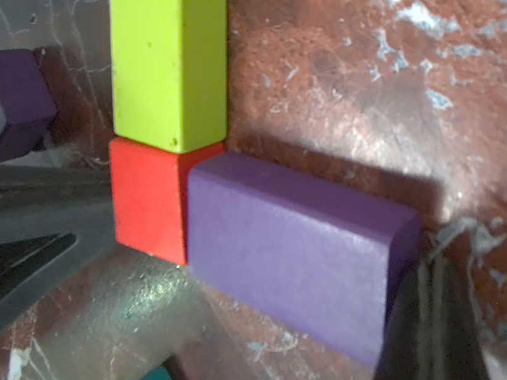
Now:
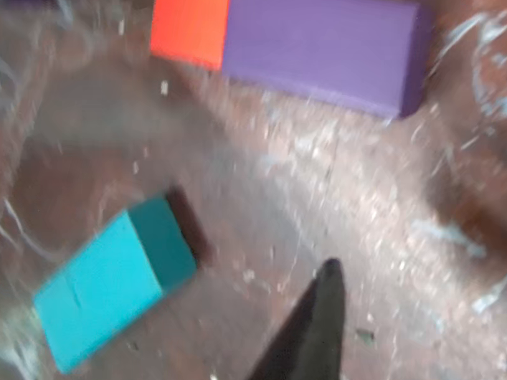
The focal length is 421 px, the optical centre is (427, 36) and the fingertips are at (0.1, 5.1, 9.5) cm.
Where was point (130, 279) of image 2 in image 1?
out of view
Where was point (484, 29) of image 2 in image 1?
[476, 237]
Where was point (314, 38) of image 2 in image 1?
[274, 256]
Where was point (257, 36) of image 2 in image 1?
[219, 243]
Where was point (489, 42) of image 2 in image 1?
[482, 254]
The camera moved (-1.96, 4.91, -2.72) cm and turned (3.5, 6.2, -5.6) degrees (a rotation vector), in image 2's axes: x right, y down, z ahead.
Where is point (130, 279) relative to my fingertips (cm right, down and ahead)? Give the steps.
In image 1: out of view, so can't triangulate
Estimated depth ~ 14.0 cm
Right of the camera ~ -9.9 cm
Down from the camera ~ 7.5 cm
Offset = (right, down, depth) - fingertips = (-9.9, 7.5, 14.0) - (0.1, 5.1, 9.5) = (-10.0, 2.4, 4.5) cm
Would the fingertips close on that exact spot? no
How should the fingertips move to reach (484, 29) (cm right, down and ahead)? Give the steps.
In image 1: (476, 237)
Lens distortion: small
With the camera's turn undone = (476, 237) rotated by (-3.5, -6.2, 5.6) degrees = (409, 270)
Disparity in y = 270 - 29 = 241 px
Pixels from centre = 270 - 36 = 234 px
Depth = (focal length * move down - pixels from centre * move ahead) / disparity = (421 * 4.91 - 234 * (-2.72)) / 241 = (2067.11 - (-636.48)) / 241 = 2703.59 / 241 = 11.2 cm
Right of the camera = (x - centre x) * depth / focal length = (484 - 427) * 11.2 / 421 = 1.5 cm
Down from the camera = (y - centre y) * depth / focal length = (29 - 36) * 11.2 / 421 = -0.2 cm
Offset = (right, down, depth) - fingertips = (1.5, -0.2, 11.2) - (0.1, 5.1, 9.5) = (1.4, -5.3, 1.7) cm
Would the fingertips close on that exact spot? no
